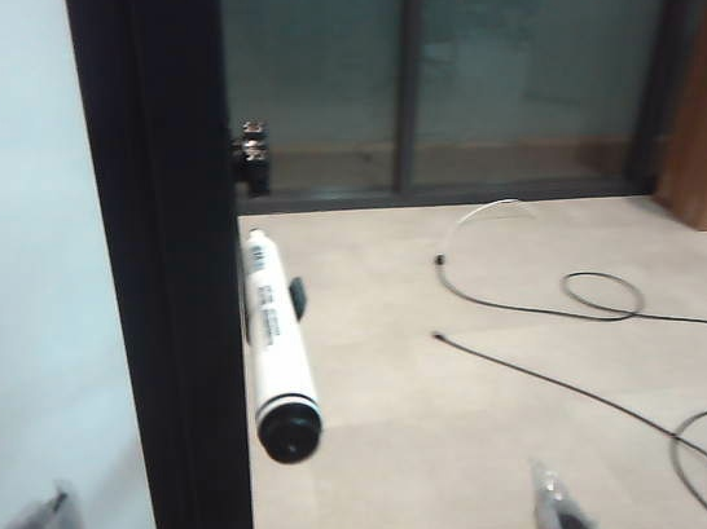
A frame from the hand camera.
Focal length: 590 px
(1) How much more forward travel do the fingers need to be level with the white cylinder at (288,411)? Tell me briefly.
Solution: 1.5 in more.
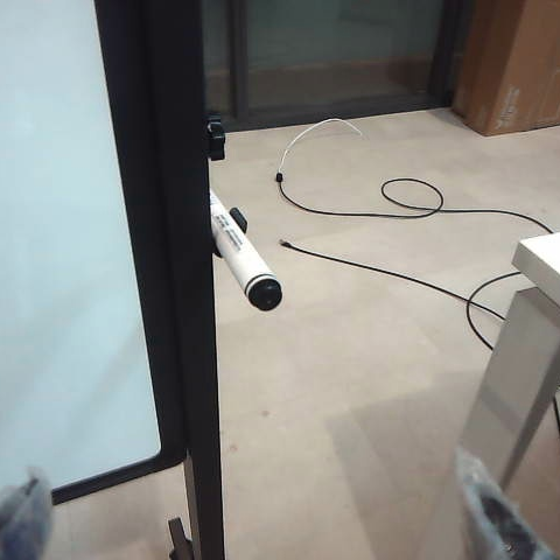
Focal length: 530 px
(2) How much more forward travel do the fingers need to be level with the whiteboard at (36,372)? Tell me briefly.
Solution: 5.6 in more.
